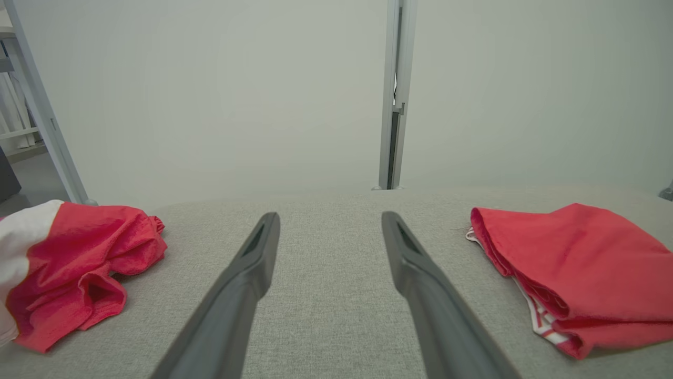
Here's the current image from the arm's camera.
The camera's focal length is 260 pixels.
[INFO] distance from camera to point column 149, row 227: 0.294 meters
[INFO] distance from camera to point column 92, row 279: 0.238 meters
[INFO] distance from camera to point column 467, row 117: 0.754 meters
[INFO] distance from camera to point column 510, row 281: 0.263 meters
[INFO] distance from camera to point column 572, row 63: 0.694 meters
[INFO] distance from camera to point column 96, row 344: 0.215 meters
